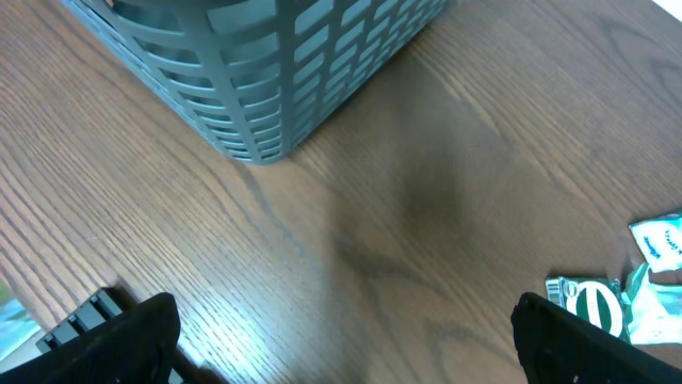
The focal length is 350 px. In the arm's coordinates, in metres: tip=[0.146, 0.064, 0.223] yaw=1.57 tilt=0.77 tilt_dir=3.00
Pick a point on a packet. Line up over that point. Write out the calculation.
Packet: pixel (588, 297)
Going straight down, the gripper lands at: (308, 306)
Error right in the picture ≈ 0.266 m
Error up in the picture ≈ 0.009 m
Picture right, in the arm's axes = (cos(yaw), sin(yaw)) = (cos(1.57), sin(1.57)) = (0.001, 1.000)
Picture up, in the arm's axes = (-sin(yaw), cos(yaw)) = (-1.000, 0.001)
Move = error right × picture right + error up × picture up = 0.266 × (0.001, 1.000) + 0.009 × (-1.000, 0.001) = (-0.009, 0.266) m
Target = tip + move = (0.146, 0.064) + (-0.009, 0.266) = (0.137, 0.330) m
Distance to move = √((-0.009)² + 0.266²) = 0.266 m
Lined up before moving (within 0.02 m)? 0.266 ≥ 0.02, so no
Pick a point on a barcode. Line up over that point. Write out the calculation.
Barcode: pixel (552, 284)
Going straight down, the gripper lands at: (308, 306)
Error right in the picture ≈ 0.238 m
Error up in the picture ≈ 0.021 m
Picture right, in the arm's axes = (cos(yaw), sin(yaw)) = (cos(1.57), sin(1.57)) = (0.001, 1.000)
Picture up, in the arm's axes = (-sin(yaw), cos(yaw)) = (-1.000, 0.001)
Move = error right × picture right + error up × picture up = 0.238 × (0.001, 1.000) + 0.021 × (-1.000, 0.001) = (-0.021, 0.238) m
Target = tip + move = (0.146, 0.064) + (-0.021, 0.238) = (0.125, 0.302) m
Distance to move = √((-0.021)² + 0.238²) = 0.239 m
Lined up before moving (within 0.02 m)? 0.239 ≥ 0.02, so no
